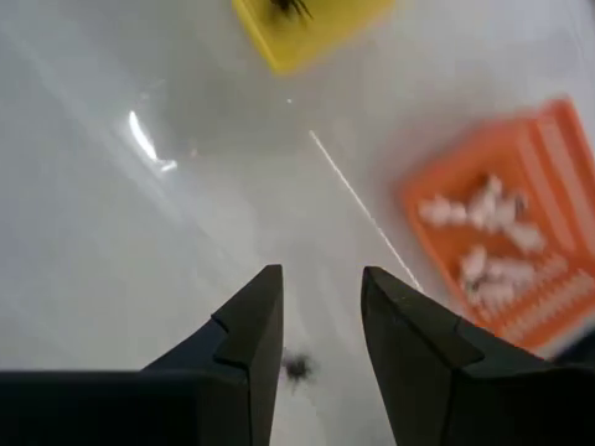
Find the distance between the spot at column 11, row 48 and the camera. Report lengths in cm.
22.0
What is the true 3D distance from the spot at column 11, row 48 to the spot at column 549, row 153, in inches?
12.9
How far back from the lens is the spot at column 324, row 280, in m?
0.299
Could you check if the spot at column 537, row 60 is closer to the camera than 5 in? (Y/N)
N.
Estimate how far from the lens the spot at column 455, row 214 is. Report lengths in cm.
28.8
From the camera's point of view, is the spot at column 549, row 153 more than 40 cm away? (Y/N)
N.
